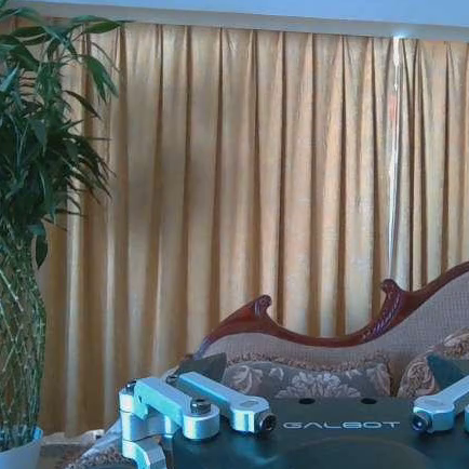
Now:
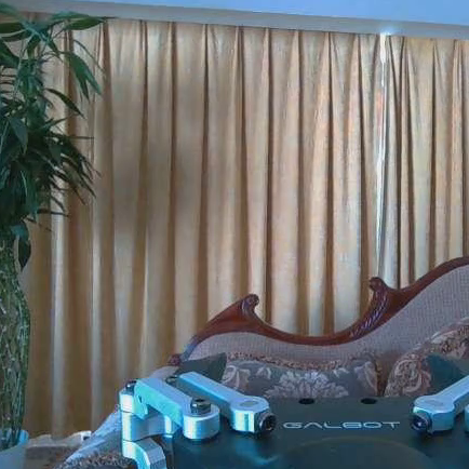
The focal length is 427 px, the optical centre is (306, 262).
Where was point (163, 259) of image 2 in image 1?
[176, 260]
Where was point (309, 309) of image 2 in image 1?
[321, 311]
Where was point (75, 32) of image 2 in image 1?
[92, 36]
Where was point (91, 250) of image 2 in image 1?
[105, 250]
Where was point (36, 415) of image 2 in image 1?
[51, 412]
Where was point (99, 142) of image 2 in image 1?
[115, 143]
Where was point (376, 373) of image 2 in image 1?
[389, 375]
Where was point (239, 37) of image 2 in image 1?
[253, 40]
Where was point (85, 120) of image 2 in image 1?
[102, 122]
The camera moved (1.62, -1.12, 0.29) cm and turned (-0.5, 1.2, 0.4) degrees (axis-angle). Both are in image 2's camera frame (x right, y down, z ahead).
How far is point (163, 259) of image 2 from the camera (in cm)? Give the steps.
Match in image 1: (176, 260)
Lens distortion: small
Corrected for the turn = (176, 260) rotated by (0.5, -1.2, -0.4) degrees = (166, 257)
Parallax in x = 166 - 163 = 3 px, too small to triangulate
Depth by eye ≈ 235.5 cm
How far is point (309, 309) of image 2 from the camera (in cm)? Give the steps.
Match in image 1: (321, 311)
Lens distortion: small
Corrected for the turn = (321, 311) rotated by (0.5, -1.2, -0.4) degrees = (312, 307)
Parallax in x = 312 - 309 = 3 px, too small to triangulate
Depth by eye ≈ 243.0 cm
